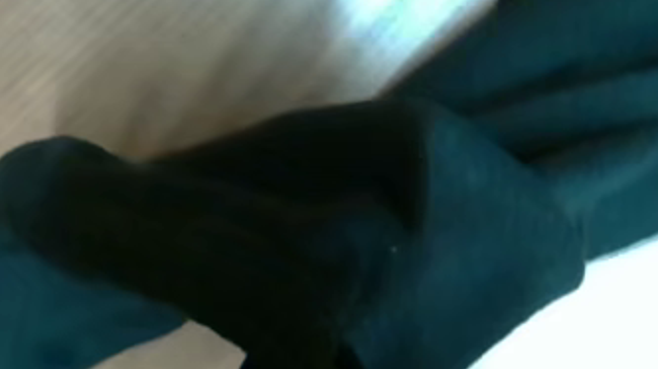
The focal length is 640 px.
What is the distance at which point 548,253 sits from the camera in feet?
0.84

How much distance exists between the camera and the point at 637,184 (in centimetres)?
26.0

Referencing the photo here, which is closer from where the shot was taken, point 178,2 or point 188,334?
point 178,2

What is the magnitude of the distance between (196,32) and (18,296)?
150mm

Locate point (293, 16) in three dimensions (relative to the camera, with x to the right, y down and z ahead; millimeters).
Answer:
(-15, -70, 262)

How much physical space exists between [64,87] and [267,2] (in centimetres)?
9.5

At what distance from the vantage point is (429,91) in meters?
0.27

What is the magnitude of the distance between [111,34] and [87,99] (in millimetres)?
30

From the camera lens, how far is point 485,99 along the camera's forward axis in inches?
10.08

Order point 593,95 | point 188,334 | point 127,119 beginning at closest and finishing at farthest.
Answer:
point 593,95, point 127,119, point 188,334

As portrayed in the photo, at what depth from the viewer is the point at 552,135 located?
251mm

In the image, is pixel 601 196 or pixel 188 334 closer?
pixel 601 196

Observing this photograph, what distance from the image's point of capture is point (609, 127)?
0.25m

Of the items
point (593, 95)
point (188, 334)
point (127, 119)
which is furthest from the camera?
point (188, 334)

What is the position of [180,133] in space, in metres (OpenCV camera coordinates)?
(-0.064, -0.023, 0.276)

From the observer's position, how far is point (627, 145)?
247 mm

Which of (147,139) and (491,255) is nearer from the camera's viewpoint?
(491,255)

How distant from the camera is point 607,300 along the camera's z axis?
0.30 meters

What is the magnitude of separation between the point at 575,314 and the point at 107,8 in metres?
0.25

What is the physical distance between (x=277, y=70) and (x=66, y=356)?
0.17 metres

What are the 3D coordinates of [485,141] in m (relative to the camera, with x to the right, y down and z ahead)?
(0.060, -0.017, 0.249)

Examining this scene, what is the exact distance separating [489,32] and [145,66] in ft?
0.47

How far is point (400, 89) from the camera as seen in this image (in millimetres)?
270
